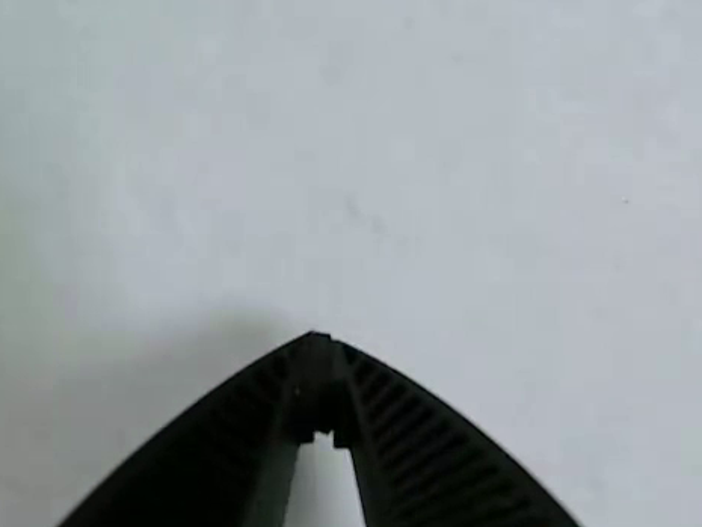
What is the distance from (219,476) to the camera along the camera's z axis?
0.095 metres

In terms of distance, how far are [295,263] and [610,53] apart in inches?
3.21

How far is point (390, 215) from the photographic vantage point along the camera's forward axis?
14.6cm

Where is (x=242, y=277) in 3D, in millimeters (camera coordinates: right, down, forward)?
(-24, 3, 148)

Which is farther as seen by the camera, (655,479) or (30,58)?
(30,58)

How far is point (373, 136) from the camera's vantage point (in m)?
0.149

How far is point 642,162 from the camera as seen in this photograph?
141 millimetres

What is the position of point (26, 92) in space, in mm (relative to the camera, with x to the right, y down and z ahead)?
(-76, -40, 161)

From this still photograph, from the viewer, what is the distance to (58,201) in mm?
156

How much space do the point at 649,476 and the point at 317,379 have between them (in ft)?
0.224

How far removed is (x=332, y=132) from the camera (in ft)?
0.494

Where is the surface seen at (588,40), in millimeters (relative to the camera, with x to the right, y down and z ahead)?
(51, -48, 146)

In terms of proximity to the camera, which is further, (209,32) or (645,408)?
(209,32)

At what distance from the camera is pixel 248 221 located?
0.492 ft

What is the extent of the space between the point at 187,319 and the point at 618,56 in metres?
0.108

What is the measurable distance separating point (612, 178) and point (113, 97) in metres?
0.112

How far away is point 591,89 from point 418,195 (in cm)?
4.3

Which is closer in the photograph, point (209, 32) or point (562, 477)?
point (562, 477)

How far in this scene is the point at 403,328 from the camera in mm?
142

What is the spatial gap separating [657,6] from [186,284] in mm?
118

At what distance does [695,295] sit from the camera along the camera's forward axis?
0.446 feet
